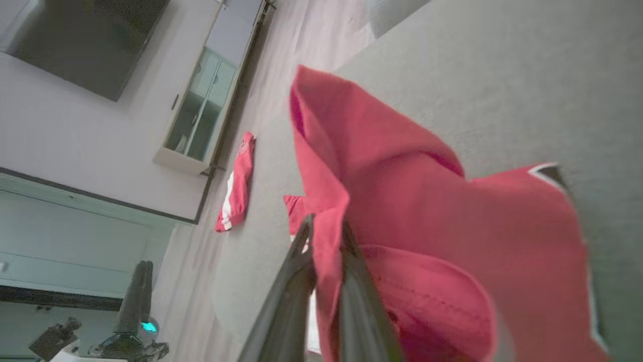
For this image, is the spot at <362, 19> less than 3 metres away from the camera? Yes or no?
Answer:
Yes.
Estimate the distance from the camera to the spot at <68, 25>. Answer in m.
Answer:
1.71
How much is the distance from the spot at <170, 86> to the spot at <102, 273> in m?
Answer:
1.99
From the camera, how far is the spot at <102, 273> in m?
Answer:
2.44
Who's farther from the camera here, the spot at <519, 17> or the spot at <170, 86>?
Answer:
spot at <170, 86>
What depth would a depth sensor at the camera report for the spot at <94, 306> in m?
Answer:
2.64
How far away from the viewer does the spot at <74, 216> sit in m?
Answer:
2.33
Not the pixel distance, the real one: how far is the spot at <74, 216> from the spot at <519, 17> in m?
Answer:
3.37
